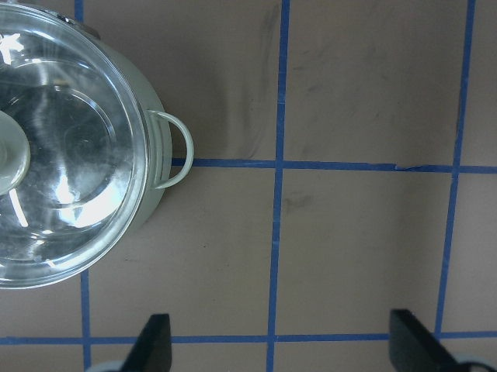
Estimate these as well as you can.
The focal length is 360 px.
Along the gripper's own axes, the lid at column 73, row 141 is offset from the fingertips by 7.3 inches left, 3.3 inches up and 7.9 inches forward.
